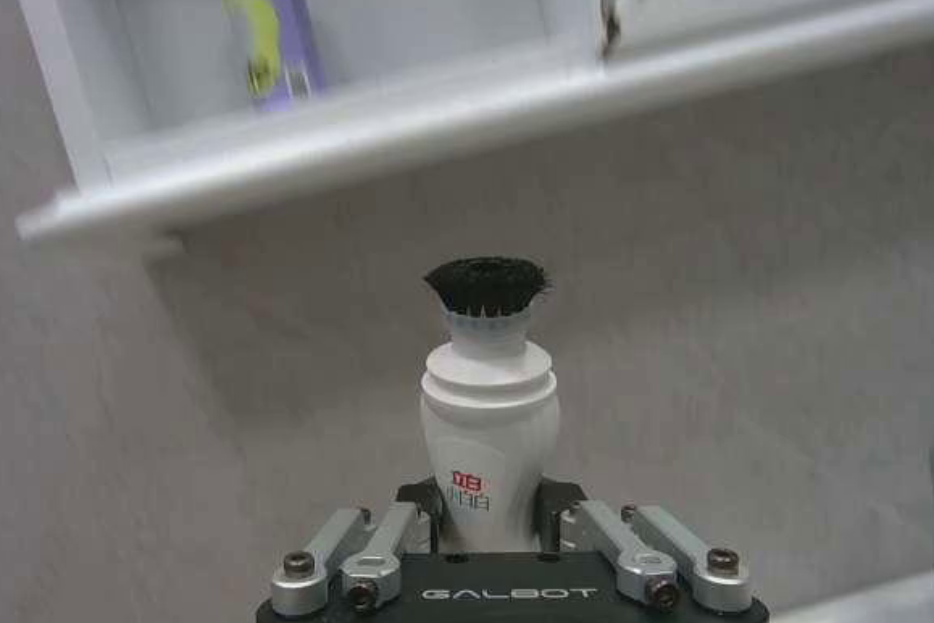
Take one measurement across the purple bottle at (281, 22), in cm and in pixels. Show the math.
Actual span ≈ 3.7 cm
Edge pixels: (240, 34), (309, 15)
Apparent span = sqrt((309 - 240)^2 + (34 - 15)^2) = 72 px
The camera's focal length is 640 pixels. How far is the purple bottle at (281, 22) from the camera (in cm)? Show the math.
Depth = focal length * actual span / apparent span = 640 * 3.7 / 72 = 32.9 cm
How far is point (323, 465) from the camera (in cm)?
41.8
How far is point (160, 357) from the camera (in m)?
0.41
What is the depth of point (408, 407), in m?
0.42
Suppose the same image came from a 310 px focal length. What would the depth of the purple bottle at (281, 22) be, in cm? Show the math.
Depth = focal length * actual span / apparent span = 310 * 3.7 / 72 = 15.9 cm
